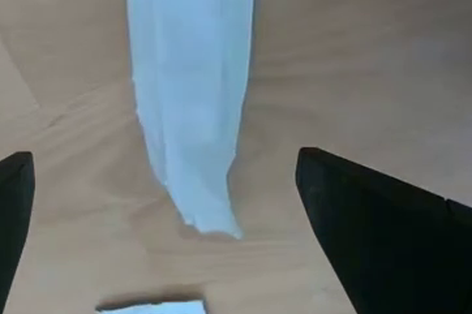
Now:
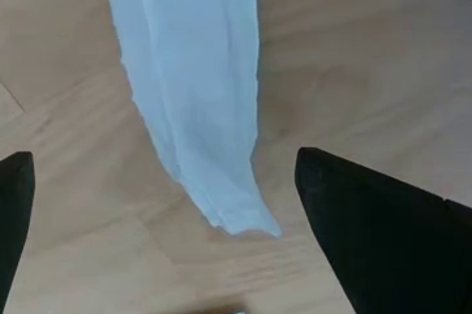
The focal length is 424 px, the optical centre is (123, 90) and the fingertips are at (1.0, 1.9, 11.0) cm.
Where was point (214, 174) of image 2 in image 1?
[194, 181]
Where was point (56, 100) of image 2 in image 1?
[69, 102]
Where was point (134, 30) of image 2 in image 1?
[148, 54]
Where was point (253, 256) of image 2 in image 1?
[216, 253]
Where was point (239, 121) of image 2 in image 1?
[221, 140]
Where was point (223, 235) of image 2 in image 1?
[193, 232]
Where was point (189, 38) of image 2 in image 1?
[190, 67]
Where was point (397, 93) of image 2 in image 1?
[349, 134]
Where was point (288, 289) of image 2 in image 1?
[242, 285]
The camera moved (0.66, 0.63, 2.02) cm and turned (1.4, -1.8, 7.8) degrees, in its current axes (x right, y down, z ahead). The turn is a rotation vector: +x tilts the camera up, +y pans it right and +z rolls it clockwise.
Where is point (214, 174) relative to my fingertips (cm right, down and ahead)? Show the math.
In image 1: (194, 181)
Lens distortion: small
With the camera's turn undone = (194, 181) rotated by (-1.4, 1.8, -7.8) degrees = (221, 181)
Shift in x = 221 − 214 = 7 px, too small to triangulate
Depth by eye ≈ 12.0 cm
Right of the camera = (x − centre x) × depth / focal length = (214 − 123) × 12.0 / 424 = 2.6 cm
Down from the camera = (y − centre y) × depth / focal length = (174 − 90) × 12.0 / 424 = 2.4 cm
From the fingertips = (right, down, depth) − fingertips = (2.6, 2.4, 12.0) − (1.0, 1.9, 11.0) = (1.6, 0.5, 1.0) cm
Between the fingers? maybe
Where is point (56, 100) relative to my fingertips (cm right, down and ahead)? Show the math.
In image 1: (69, 102)
Lens distortion: small
With the camera's turn undone = (69, 102) rotated by (-1.4, 1.8, -7.8) degrees = (85, 119)
Shift in x = 85 − 56 = 29 px
Pixels from centre = 85 − 123 = -38 px
Depth = (focal length × move right − pixels from centre × move ahead) / shift = (424 × 0.66 − (-38) × 2.02) / 29 = (279.84 − (-76.76)) / 29 = 356.6 / 29 = 12.3 cm
Right of the camera = (x − centre x) × depth / focal length = (56 − 123) × 12.3 / 424 = -1.9 cm
Down from the camera = (y − centre y) × depth / focal length = (100 − 90) × 12.3 / 424 = 0.3 cm
From the fingertips = (right, down, depth) − fingertips = (-1.9, 0.3, 12.3) − (1.0, 1.9, 11.0) = (-2.9, -1.6, 1.3) cm
Between the fingers? no
